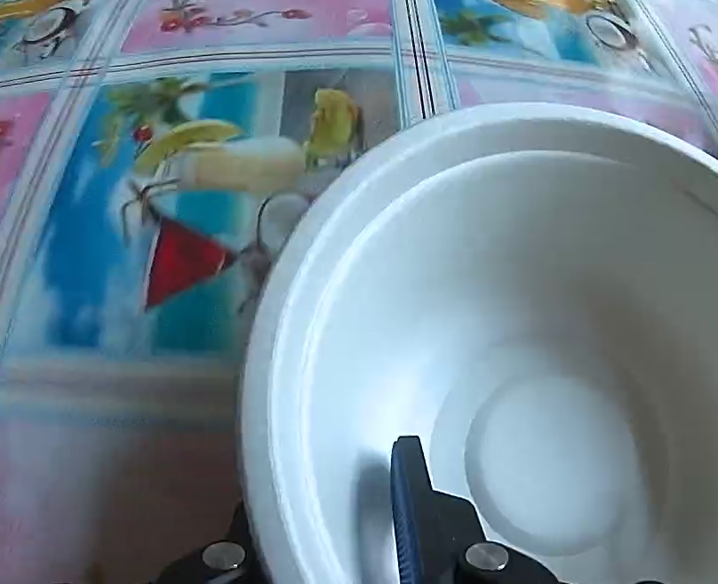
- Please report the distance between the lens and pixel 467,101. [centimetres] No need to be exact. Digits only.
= 21
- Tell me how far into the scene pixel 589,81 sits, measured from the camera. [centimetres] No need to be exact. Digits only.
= 22
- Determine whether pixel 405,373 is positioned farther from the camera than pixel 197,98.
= nope
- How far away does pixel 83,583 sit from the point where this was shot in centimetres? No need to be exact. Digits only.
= 12
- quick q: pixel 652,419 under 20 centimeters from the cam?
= yep
